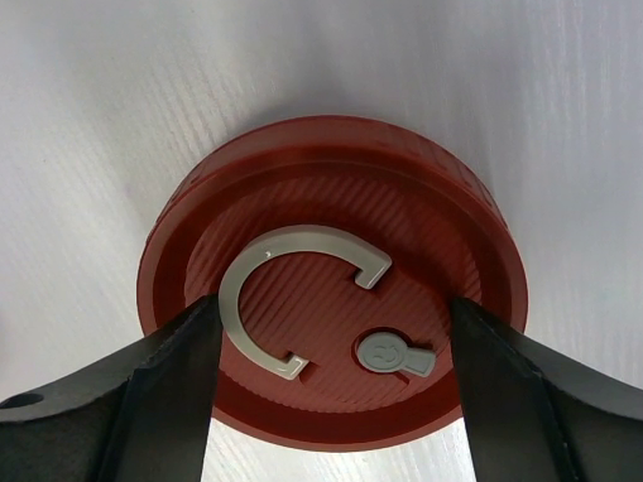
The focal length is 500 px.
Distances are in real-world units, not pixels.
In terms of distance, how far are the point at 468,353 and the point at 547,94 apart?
0.078 meters

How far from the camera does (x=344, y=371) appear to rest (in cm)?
15.8

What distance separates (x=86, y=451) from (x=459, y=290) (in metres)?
0.103

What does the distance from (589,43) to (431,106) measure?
0.151 ft

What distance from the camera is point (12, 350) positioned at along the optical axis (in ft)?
0.661

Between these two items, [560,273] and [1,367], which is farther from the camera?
[1,367]

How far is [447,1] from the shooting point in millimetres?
132

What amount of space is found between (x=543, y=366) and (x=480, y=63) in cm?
8.8

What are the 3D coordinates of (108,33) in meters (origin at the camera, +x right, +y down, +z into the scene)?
(-0.061, -0.059, 0.143)

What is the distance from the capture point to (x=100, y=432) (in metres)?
0.074

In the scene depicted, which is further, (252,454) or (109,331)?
(252,454)

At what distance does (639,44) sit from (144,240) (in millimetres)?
164

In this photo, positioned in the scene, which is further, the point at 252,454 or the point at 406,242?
the point at 252,454

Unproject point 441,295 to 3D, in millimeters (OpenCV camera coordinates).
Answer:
(35, 16, 141)

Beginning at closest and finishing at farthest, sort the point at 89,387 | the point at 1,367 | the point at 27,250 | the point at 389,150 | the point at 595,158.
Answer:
the point at 89,387, the point at 389,150, the point at 595,158, the point at 27,250, the point at 1,367

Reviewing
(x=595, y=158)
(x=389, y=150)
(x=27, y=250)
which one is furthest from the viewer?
(x=27, y=250)

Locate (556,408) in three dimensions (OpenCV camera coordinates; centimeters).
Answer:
(3.7, 2.6, 7.5)

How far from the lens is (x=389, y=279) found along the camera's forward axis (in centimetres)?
14.0

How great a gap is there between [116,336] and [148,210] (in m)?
0.058

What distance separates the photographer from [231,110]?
0.492 ft

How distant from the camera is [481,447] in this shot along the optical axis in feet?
0.377

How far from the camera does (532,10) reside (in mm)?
131

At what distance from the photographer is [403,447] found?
0.210 meters
